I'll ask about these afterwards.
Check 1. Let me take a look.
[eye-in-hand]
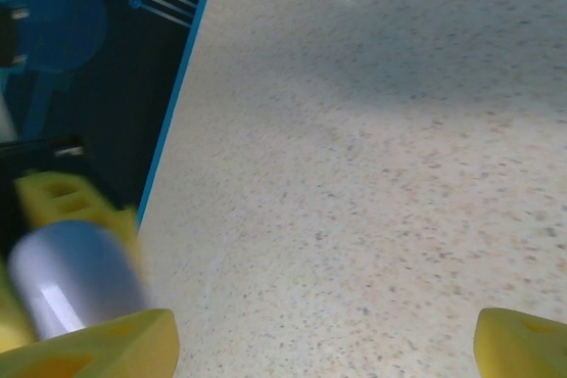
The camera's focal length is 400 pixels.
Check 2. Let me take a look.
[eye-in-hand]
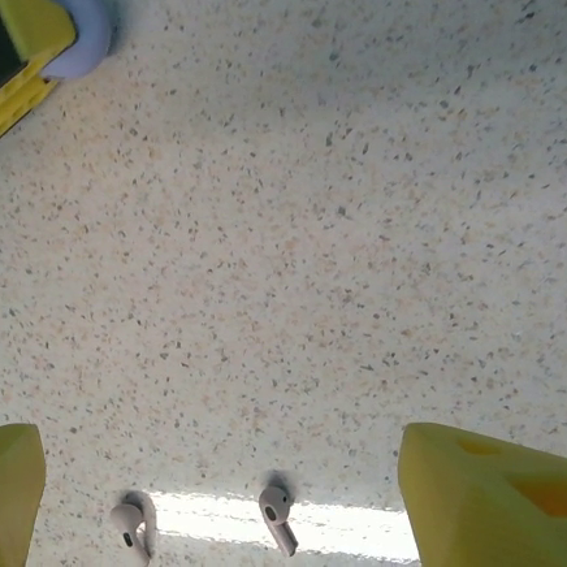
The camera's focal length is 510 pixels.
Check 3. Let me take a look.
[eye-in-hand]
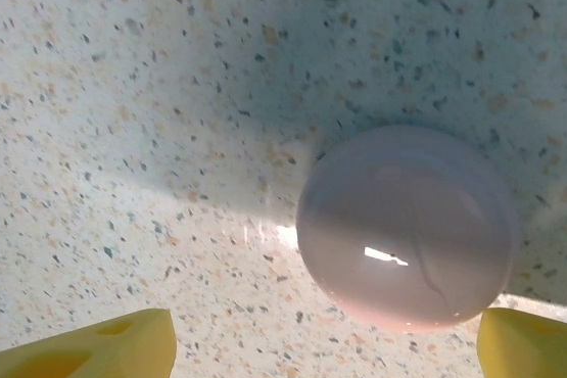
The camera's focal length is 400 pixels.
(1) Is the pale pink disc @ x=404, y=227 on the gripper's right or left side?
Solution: Right.
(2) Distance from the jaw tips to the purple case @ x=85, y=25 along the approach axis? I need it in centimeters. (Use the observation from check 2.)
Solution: About 18.9 cm.
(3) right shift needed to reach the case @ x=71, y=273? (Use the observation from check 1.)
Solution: No.
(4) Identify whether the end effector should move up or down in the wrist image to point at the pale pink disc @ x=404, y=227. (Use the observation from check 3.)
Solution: Up.
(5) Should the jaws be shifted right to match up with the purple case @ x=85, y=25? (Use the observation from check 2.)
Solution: No.
